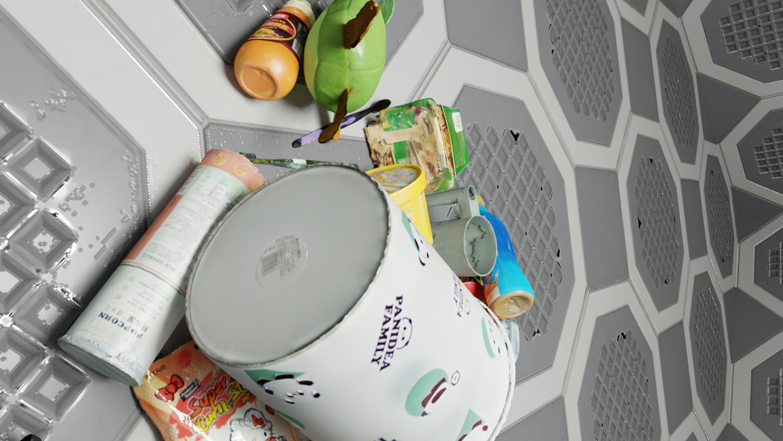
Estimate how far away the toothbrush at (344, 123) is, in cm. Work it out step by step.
Edge pixels: (292, 146), (390, 100)
Real size across the view: about 13.9 cm
Apparent size = sqrt((390 - 292)^2 + (146 - 100)^2) = 108 px
Focal length: about 560 px
Distance from the camera = focal length * real size / apparent size = 560 * 13.9 / 108 = 72.1 cm
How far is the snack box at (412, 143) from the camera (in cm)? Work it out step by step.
Edge pixels: (368, 146), (467, 146)
Real size across the view: about 13.4 cm
Apparent size = 467 - 368 = 99 px
Distance from the camera = focal length * real size / apparent size = 560 * 13.4 / 99 = 75.8 cm
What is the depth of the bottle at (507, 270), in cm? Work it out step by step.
Edge pixels: (477, 195), (527, 311)
Real size across the view: about 18.9 cm
Apparent size = sqrt((527 - 477)^2 + (311 - 195)^2) = 126 px
Distance from the camera = focal length * real size / apparent size = 560 * 18.9 / 126 = 84.0 cm
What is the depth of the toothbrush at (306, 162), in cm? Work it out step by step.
Edge pixels: (245, 156), (359, 167)
Real size across the view: about 13.4 cm
Apparent size = sqrt((359 - 245)^2 + (167 - 156)^2) = 115 px
Distance from the camera = focal length * real size / apparent size = 560 * 13.4 / 115 = 65.3 cm
